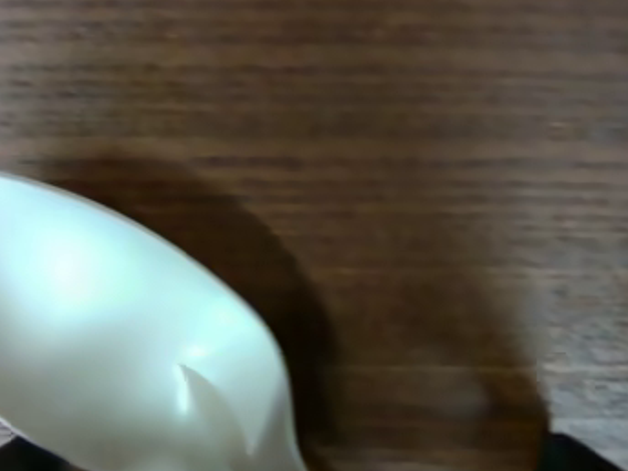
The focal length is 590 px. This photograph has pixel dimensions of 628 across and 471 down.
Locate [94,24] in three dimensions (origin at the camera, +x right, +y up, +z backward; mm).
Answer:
(-28, 27, -75)

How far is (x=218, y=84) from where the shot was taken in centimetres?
7.8

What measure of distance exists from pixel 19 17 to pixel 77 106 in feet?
0.043

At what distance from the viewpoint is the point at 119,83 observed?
0.255 feet

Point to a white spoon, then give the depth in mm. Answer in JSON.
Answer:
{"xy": [66, 344], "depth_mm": 83}

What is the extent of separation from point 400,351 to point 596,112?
0.144ft

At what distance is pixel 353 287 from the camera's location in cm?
8.8

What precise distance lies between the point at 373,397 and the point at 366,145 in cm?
4.0

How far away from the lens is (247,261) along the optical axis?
8.6 centimetres

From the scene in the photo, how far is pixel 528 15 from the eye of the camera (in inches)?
3.06

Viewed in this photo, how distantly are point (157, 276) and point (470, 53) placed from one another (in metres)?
0.051

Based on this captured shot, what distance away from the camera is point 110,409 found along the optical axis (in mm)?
86

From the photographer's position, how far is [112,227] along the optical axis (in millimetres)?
78

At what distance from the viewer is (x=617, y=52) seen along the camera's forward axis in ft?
0.261

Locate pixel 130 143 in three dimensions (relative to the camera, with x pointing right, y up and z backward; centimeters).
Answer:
(-2.5, 1.3, -8.0)
